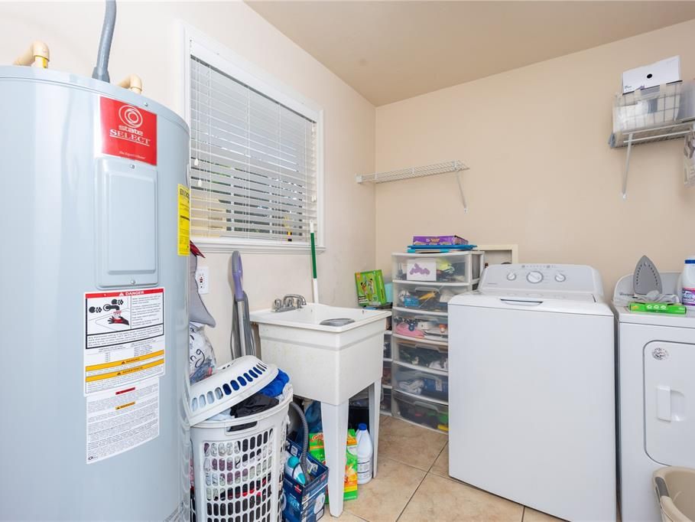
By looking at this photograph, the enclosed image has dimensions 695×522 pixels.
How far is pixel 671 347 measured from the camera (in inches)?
48.2

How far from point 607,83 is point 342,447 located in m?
2.58

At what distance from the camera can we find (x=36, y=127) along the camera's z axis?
68 cm

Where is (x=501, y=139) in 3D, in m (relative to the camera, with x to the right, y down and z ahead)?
(1.11, -0.87, 2.38)

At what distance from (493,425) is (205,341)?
4.43 feet

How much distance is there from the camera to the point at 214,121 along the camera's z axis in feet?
5.29

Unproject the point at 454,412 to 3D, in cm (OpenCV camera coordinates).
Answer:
(54, 77, 168)

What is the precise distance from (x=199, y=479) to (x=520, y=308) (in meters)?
1.42

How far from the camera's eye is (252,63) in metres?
1.80

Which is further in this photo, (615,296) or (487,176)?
(487,176)

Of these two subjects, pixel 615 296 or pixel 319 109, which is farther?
pixel 319 109

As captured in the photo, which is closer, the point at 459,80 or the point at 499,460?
the point at 499,460

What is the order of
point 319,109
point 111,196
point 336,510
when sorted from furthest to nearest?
1. point 319,109
2. point 336,510
3. point 111,196

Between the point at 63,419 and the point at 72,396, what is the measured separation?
0.16ft

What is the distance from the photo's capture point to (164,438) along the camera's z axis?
0.84 m

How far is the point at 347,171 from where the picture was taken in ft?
8.42

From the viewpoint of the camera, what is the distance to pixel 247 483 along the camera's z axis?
1.16m

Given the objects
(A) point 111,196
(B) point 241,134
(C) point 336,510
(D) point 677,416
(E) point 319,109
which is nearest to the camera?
(A) point 111,196

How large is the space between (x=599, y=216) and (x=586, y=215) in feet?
0.22

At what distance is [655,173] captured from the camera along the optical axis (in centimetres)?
193

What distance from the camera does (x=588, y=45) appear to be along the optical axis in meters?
2.05

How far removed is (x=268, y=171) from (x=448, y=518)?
1.91 m

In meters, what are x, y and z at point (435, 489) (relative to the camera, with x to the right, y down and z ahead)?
(0.44, 1.13, 1.65)
